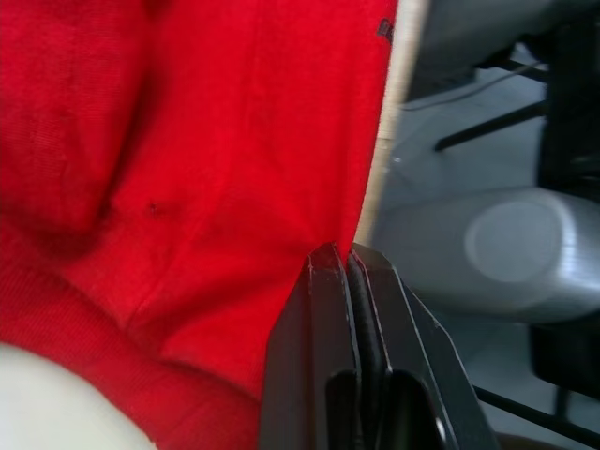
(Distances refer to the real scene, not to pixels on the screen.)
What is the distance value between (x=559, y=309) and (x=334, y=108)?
0.707ft

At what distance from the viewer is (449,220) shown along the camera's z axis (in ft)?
0.98

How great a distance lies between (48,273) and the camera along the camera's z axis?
9.8 cm

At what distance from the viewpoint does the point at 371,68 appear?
0.311ft

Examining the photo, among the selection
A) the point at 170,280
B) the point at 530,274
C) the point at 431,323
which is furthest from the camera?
the point at 530,274

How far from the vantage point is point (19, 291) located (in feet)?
0.32

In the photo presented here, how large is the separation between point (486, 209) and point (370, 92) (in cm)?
21.6

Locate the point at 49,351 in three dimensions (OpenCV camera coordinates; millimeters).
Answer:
(-68, 34, 99)

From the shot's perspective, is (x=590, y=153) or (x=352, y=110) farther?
(x=590, y=153)

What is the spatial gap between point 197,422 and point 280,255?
0.05 m

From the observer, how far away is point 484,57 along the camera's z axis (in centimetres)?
34.2

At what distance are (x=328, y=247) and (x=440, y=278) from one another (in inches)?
9.03

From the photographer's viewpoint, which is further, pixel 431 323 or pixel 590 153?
pixel 590 153

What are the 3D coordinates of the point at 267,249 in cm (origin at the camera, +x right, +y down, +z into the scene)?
(-0.9, 0.7, 10.1)

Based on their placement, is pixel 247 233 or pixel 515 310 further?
pixel 515 310

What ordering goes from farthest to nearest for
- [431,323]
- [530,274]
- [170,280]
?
[530,274]
[170,280]
[431,323]

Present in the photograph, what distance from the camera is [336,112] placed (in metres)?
0.10

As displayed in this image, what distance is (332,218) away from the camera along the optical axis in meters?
0.10

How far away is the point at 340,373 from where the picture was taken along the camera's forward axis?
0.06 meters

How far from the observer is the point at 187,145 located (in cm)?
10.5

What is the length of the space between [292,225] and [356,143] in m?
0.03

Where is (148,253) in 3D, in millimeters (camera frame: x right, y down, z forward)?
(-40, 8, 98)

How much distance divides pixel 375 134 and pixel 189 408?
83 mm
